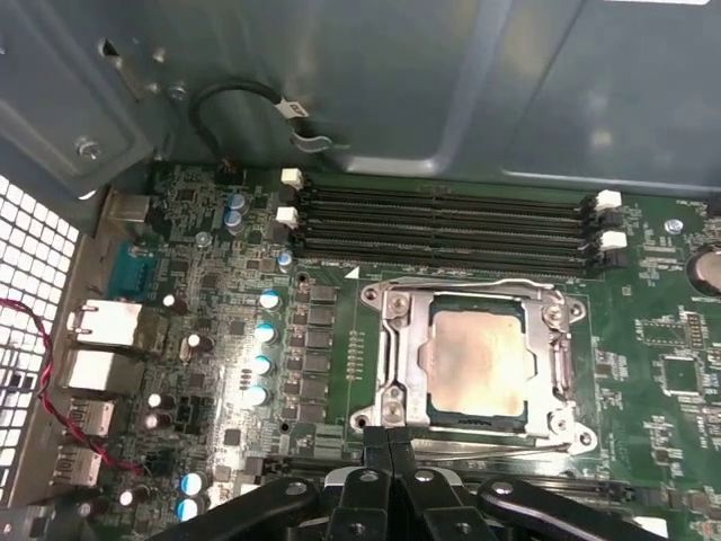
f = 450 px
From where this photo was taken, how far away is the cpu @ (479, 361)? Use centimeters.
Somewhere near 18.8 centimeters.
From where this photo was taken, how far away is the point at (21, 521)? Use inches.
I'd say 5.9 inches.
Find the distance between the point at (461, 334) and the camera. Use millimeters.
Around 192 millimeters.
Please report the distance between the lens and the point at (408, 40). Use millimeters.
152 millimeters, roughly.
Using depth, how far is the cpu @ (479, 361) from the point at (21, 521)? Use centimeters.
About 17.6 centimeters, straight-line.
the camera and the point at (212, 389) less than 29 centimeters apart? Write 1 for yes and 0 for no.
1
